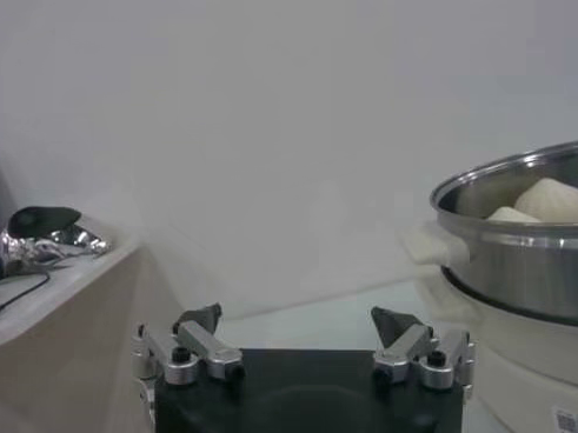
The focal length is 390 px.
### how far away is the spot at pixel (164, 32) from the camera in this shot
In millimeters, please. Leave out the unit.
654

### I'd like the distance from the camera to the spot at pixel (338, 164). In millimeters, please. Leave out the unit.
682

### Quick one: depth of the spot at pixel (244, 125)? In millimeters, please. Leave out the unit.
678

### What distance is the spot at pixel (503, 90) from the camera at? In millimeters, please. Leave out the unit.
635

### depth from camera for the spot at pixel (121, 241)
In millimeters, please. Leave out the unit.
722

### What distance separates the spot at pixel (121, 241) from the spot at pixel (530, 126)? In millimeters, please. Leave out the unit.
746

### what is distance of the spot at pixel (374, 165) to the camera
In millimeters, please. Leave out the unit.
678

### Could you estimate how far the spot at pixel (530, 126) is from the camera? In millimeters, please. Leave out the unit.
644

